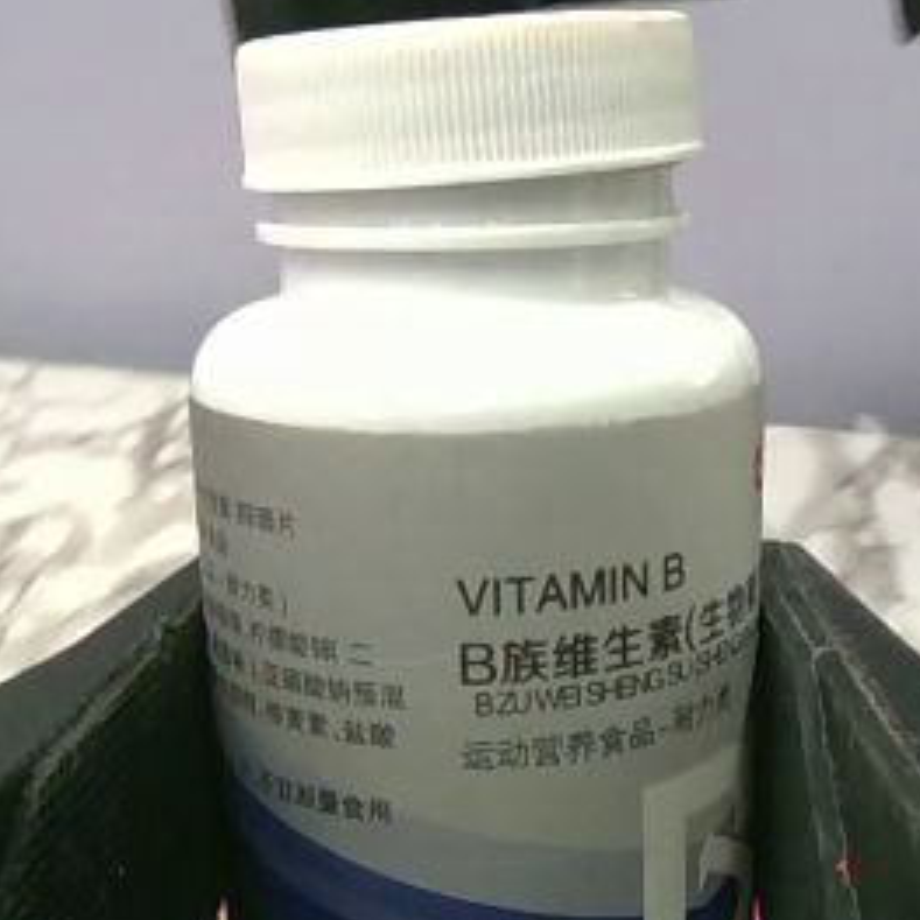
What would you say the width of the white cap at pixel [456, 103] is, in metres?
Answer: About 0.011 m, judging by the image.
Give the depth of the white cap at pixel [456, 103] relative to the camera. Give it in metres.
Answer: 0.098 m, roughly.
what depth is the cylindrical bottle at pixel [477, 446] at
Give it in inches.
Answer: Around 3.8 in.
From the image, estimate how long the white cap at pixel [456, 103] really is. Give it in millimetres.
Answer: Roughly 35 mm at its longest.
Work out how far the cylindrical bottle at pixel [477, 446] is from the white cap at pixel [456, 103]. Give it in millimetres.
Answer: They're about 25 mm apart.
